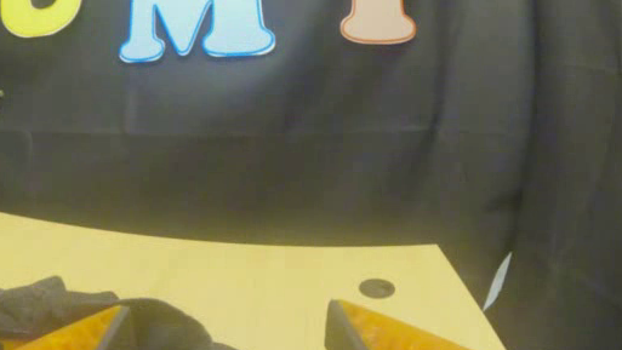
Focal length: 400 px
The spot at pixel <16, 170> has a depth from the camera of 34.1 in.
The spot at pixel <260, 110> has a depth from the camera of 31.8 in.
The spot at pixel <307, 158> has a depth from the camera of 33.2 in.
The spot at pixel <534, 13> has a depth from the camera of 29.7 in.
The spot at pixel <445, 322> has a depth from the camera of 19.6 in.
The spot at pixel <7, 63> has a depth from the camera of 31.6 in.
